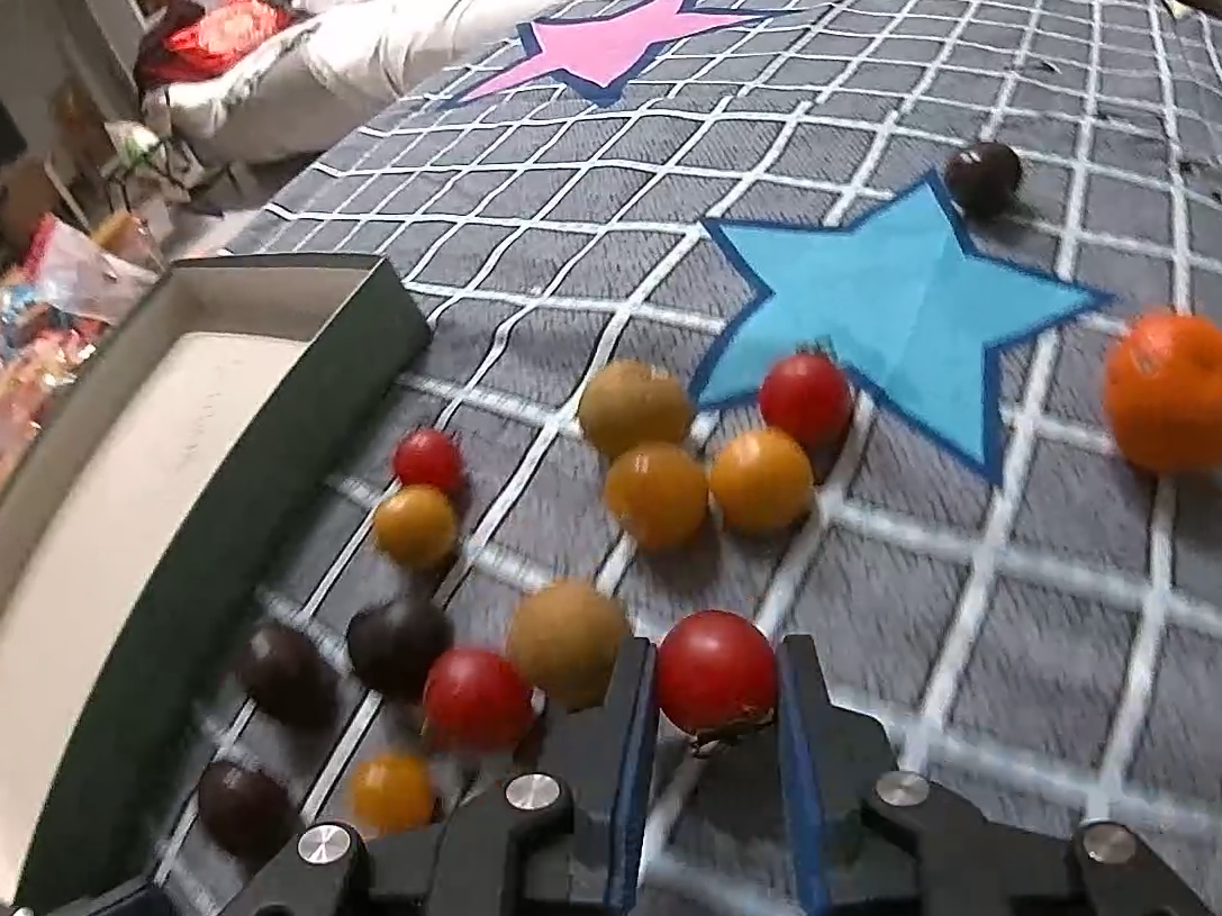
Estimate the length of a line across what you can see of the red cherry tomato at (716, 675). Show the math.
Real size ≈ 2.1 cm
Edge pixels: (716, 610), (716, 731)
Apparent size = 731 - 610 = 121 px
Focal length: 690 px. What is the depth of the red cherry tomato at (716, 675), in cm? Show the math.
Depth = focal length × real size / apparent size = 690 × 2.1 / 121 = 12.0 cm
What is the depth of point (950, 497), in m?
0.15
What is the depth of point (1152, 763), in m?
0.11
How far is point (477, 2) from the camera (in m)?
0.98
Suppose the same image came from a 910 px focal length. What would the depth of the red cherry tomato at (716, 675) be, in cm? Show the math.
Depth = focal length × real size / apparent size = 910 × 2.1 / 121 = 15.8 cm
